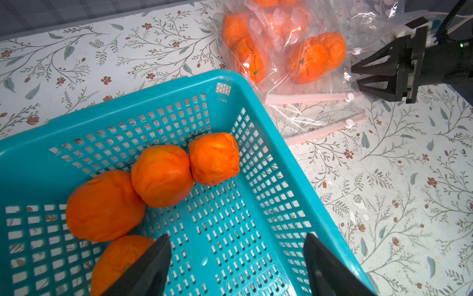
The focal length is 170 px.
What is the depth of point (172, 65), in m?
0.323
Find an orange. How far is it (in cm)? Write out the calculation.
Pixel: (106, 208)
Endpoints: (89, 180), (117, 237)
Size in the image = √((117 − 89)² + (237 − 180)²) = 64 px
Actual size ≈ 6.4 cm
Depth = focal length × actual size / size in the image = 170 × 6.4 / 64 = 17.0 cm
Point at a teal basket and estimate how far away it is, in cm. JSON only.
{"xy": [239, 227], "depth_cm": 23.6}
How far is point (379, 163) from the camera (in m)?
0.307
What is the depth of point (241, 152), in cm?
24.1
